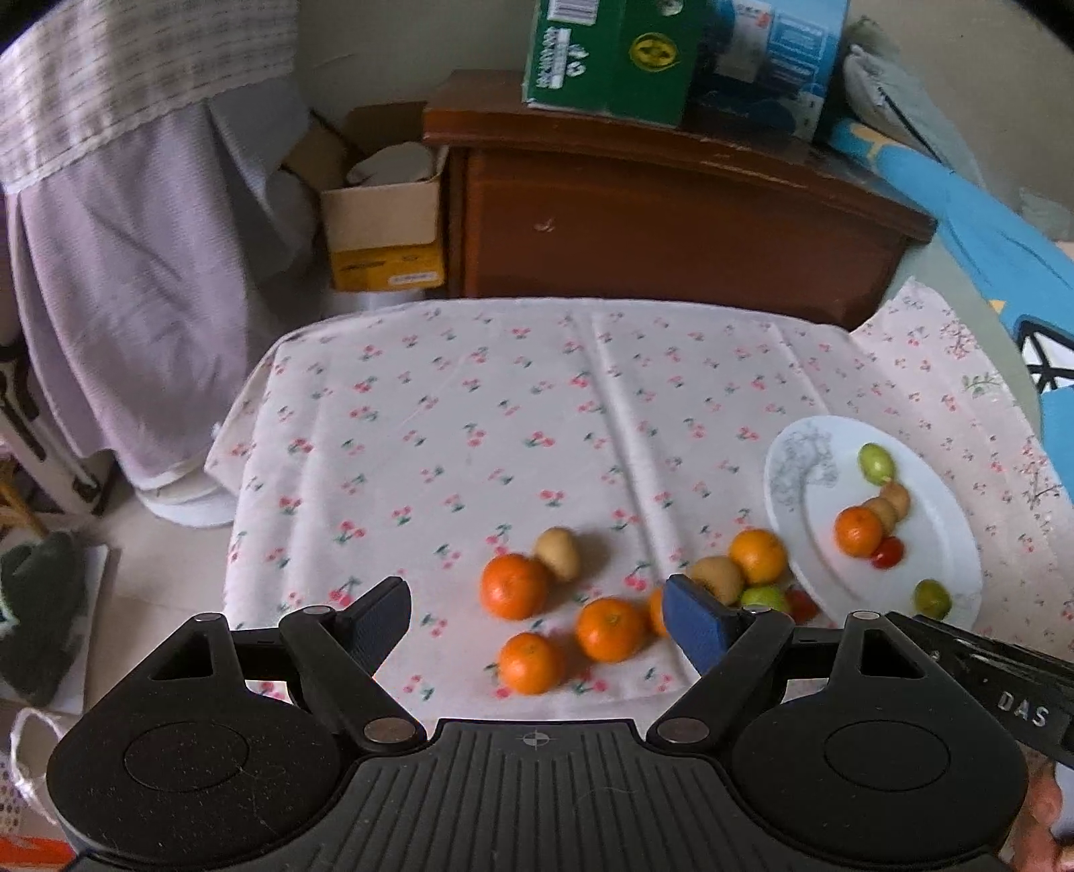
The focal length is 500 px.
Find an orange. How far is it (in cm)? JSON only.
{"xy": [512, 579], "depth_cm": 23.1}
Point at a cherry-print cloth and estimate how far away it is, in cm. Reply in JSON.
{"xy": [415, 443], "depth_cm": 31.0}
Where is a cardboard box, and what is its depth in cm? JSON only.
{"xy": [621, 59], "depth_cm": 26.1}
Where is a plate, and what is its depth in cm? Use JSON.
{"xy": [814, 476], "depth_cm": 32.1}
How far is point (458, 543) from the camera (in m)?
0.268
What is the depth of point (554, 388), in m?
0.355
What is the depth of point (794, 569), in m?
0.259
